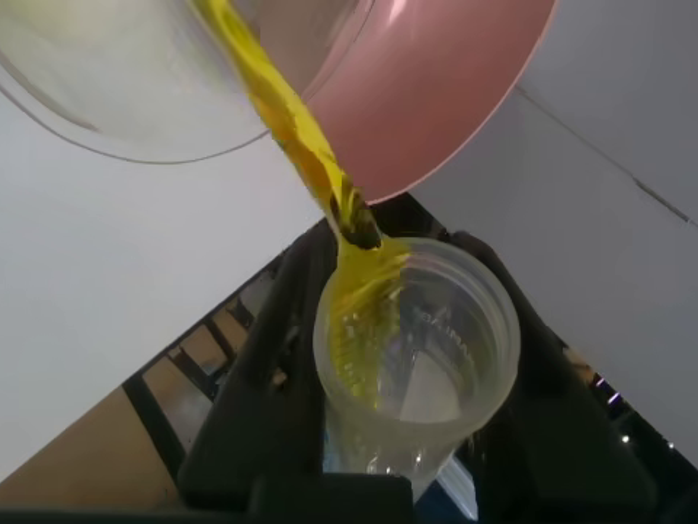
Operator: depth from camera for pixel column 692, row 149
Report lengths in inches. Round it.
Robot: About 12 inches.
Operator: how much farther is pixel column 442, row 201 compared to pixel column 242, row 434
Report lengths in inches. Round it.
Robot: Pixel column 442, row 201 is farther by 21 inches.
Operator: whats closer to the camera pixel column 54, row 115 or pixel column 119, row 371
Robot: It's pixel column 54, row 115.
